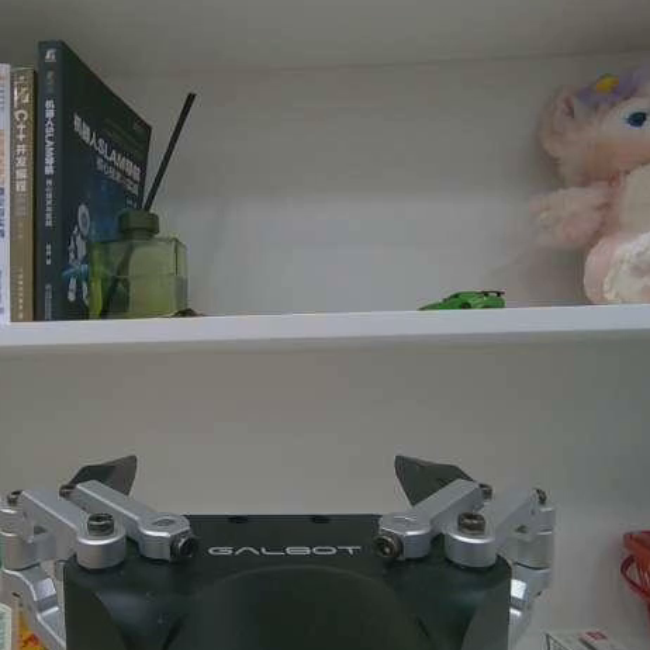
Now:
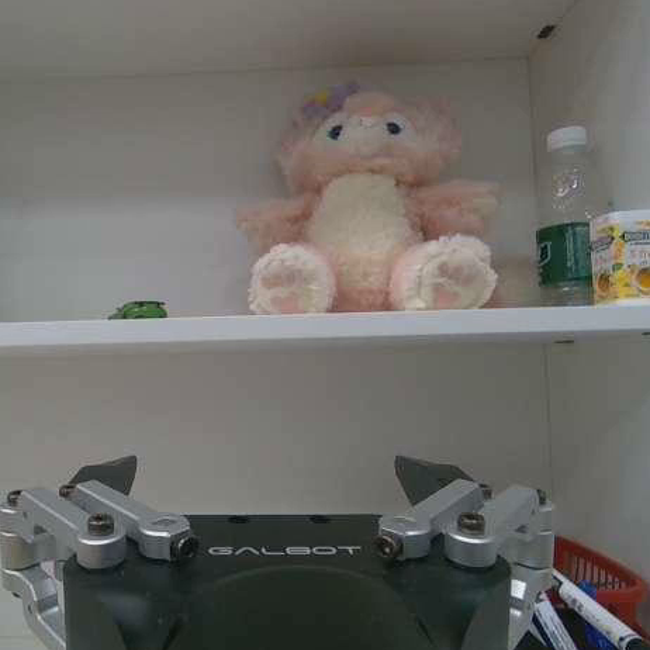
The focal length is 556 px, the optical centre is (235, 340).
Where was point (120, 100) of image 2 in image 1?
[369, 89]
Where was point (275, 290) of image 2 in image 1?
[646, 279]
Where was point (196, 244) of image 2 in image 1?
[452, 235]
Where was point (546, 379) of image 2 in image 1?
out of view
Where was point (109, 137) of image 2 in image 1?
[358, 126]
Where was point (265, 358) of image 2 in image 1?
[527, 351]
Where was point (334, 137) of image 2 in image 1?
[635, 124]
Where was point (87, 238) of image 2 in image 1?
[338, 229]
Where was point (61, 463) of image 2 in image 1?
[316, 459]
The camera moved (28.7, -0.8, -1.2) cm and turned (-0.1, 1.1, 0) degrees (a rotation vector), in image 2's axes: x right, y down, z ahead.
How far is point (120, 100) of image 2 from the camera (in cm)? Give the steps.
In image 1: (369, 89)
Lens distortion: small
Corrected for the turn = (369, 89) rotated by (0.1, -1.1, 0) degrees = (358, 89)
Parallax in x = 358 − 120 = 238 px
Pixels from centre = 358 − 235 = 123 px
Depth = (focal length × move right − pixels from centre × move ahead) ÷ parallax = (556 × 28.7 − 123 × (-1.2)) ÷ 238 = (15957.2 − (-147.6)) ÷ 238 = 16104.8 ÷ 238 = 67.7 cm
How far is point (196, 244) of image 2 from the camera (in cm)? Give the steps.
In image 1: (452, 235)
Lens distortion: small
Corrected for the turn = (452, 235) rotated by (0.1, -1.1, 0) degrees = (440, 235)
Parallax in x = 440 − 196 = 244 px
Pixels from centre = 440 − 235 = 205 px
Depth = (focal length × move right − pixels from centre × move ahead) ÷ parallax = (556 × 28.7 − 205 × (-1.2)) ÷ 244 = (15957.2 − (-246)) ÷ 244 = 16203.2 ÷ 244 = 66.4 cm
